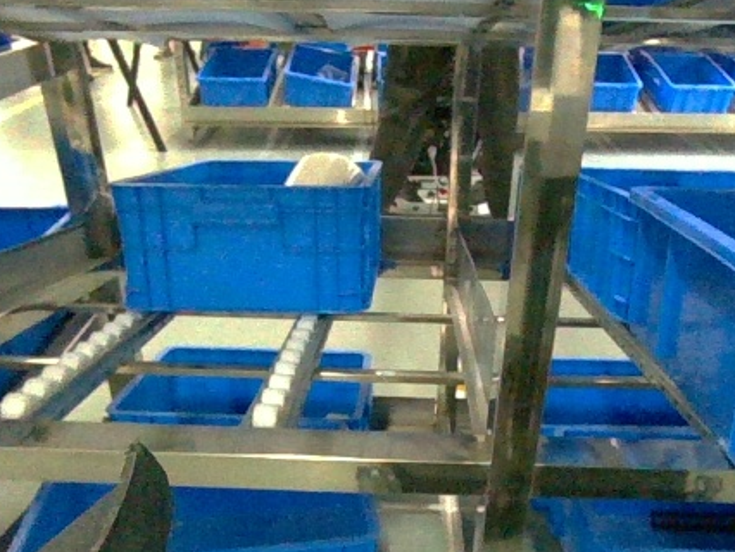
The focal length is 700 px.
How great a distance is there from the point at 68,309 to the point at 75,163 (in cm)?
28.6

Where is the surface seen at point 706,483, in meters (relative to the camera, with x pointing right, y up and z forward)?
(0.274, -0.168, 0.534)

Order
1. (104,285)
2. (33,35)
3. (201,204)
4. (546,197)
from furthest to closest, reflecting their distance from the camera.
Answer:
(104,285) > (33,35) > (201,204) > (546,197)

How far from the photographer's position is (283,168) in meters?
1.22

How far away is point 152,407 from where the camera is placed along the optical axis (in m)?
1.26

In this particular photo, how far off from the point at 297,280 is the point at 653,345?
41.9 cm

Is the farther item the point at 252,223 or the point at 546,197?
the point at 252,223

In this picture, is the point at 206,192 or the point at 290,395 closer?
the point at 290,395

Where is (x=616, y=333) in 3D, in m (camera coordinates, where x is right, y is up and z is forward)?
(0.323, -0.074, 0.881)

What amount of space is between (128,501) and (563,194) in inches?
16.20

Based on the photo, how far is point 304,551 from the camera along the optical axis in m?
0.79

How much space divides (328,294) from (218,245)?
0.14m

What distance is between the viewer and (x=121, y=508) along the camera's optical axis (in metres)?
0.08

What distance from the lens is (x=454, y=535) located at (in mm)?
1234

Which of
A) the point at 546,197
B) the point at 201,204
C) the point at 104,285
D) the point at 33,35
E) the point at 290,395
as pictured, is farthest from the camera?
the point at 104,285

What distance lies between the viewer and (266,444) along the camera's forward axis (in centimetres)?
58.5

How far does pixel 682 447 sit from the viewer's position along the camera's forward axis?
1.867 ft

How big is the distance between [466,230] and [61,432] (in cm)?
78.3

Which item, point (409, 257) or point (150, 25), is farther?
point (409, 257)

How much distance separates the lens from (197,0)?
66.7 centimetres

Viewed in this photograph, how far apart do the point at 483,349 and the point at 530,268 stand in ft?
1.10

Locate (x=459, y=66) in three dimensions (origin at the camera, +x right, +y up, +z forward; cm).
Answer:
(14.6, 33.1, 111.3)

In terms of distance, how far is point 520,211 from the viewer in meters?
0.48
